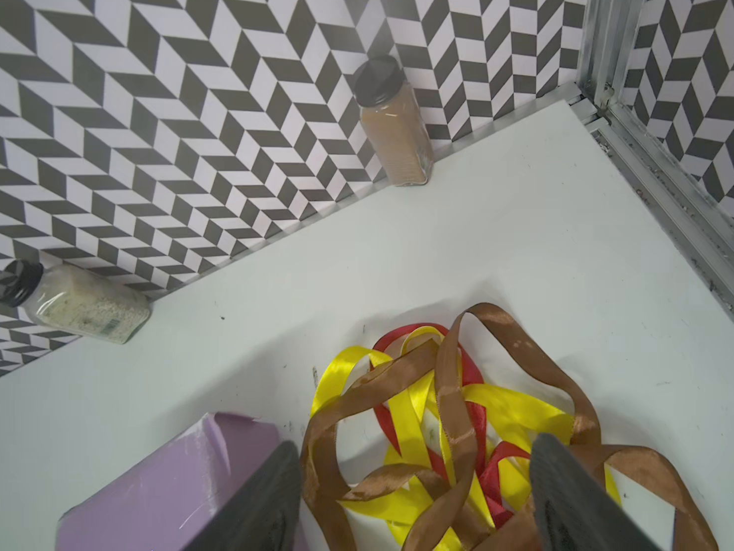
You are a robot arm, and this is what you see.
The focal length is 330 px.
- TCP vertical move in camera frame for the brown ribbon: down
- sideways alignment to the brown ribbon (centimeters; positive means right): +13.6
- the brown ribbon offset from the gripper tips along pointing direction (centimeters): 6.0
